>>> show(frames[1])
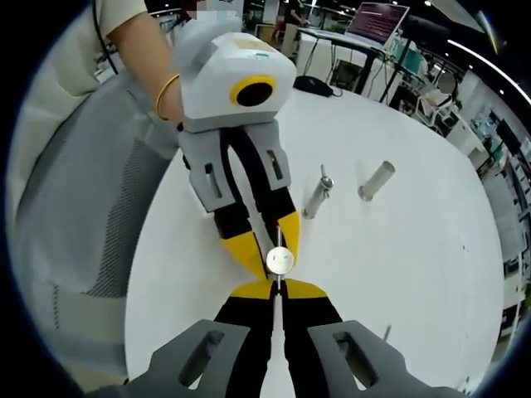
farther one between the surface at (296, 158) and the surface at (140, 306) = the surface at (296, 158)
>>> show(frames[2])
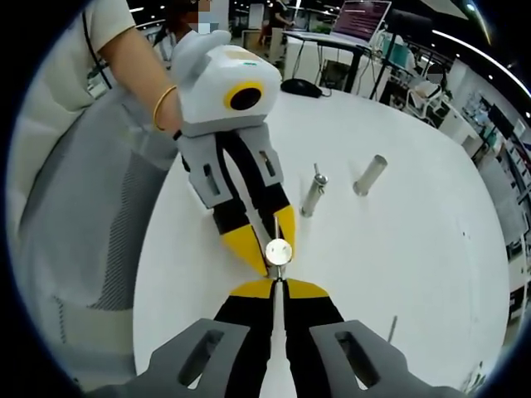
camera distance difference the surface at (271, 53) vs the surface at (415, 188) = 235.2 cm
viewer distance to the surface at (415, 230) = 20.7 cm
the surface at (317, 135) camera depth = 29.6 cm
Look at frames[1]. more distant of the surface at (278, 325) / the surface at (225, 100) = the surface at (278, 325)
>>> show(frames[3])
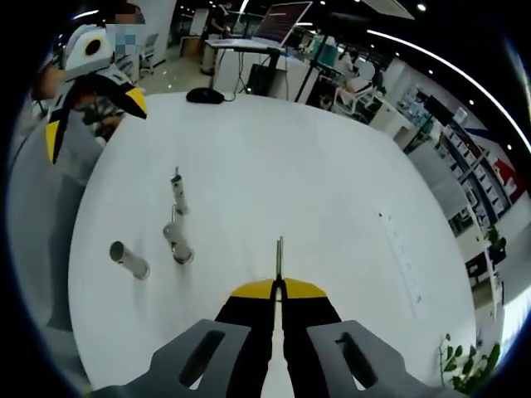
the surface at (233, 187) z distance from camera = 26.6 cm
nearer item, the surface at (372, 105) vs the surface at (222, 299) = the surface at (222, 299)
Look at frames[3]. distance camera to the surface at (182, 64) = 275.1 cm
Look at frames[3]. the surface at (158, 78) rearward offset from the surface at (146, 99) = 170.3 cm
